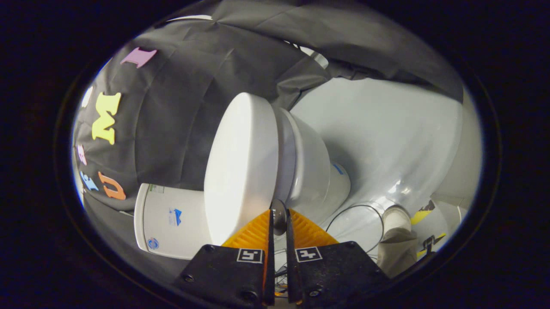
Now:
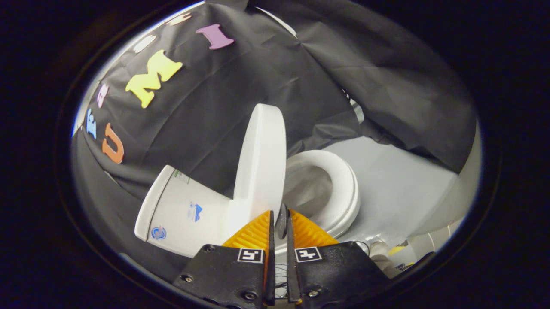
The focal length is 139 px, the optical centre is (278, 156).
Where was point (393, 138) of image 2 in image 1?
[366, 70]
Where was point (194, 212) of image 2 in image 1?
[174, 217]
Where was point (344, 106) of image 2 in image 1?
[296, 55]
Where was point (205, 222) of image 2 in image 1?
[187, 224]
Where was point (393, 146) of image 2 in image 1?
[370, 79]
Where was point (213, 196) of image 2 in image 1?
[189, 196]
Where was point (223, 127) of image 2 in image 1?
[185, 125]
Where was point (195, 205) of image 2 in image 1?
[174, 210]
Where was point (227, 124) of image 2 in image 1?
[186, 120]
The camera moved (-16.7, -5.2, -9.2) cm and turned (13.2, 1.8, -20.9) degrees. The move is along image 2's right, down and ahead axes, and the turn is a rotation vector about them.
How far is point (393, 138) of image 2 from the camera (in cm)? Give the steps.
In image 1: (366, 70)
Lens distortion: too large to triangulate
Depth by eye ≈ 62.4 cm
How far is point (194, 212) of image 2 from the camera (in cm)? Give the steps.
In image 1: (174, 217)
Lens distortion: too large to triangulate
Depth by eye ≈ 36.6 cm
